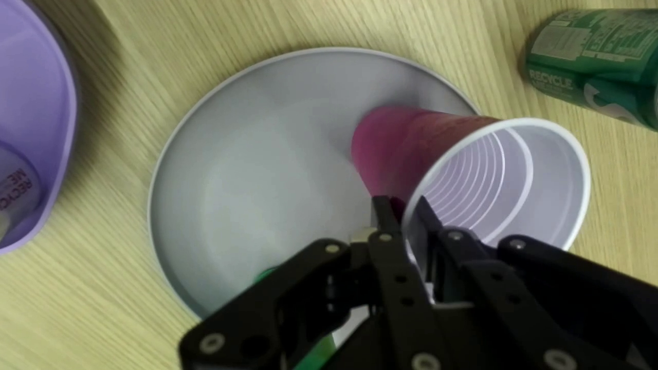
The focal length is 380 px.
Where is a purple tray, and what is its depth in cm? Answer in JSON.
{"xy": [37, 81], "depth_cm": 22.8}
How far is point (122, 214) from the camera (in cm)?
27.6
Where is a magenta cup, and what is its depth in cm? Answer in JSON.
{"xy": [496, 170], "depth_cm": 19.9}
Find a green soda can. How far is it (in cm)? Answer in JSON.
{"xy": [592, 49], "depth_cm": 20.8}
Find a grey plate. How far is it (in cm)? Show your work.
Location: (259, 191)
Opposite edges: (151, 232), (441, 77)
Apparent size = sqrt((441 - 151)^2 + (232 - 77)^2) = 329 px
Actual size ≈ 23.3 cm
Depth = focal length * actual size / apparent size = 380 * 23.3 / 329 = 26.9 cm
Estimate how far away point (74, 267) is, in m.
0.29
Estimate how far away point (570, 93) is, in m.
0.22
